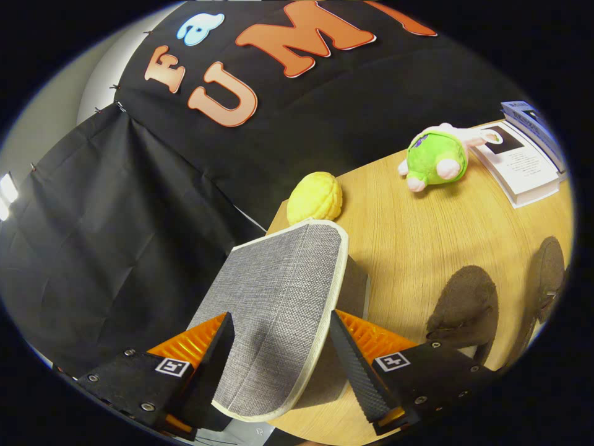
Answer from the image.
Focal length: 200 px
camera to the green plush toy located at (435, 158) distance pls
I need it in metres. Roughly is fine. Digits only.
0.27

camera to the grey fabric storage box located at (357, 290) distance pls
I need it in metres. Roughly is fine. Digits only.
0.27

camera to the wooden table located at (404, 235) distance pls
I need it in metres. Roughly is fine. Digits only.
0.34

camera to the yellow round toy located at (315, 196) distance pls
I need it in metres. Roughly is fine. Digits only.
0.48

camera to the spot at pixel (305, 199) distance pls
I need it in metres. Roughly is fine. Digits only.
0.50

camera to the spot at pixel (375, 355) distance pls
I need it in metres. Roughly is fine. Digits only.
0.08

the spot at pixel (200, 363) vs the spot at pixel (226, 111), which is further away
spot at pixel (226, 111)

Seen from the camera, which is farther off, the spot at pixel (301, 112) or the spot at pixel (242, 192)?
spot at pixel (242, 192)

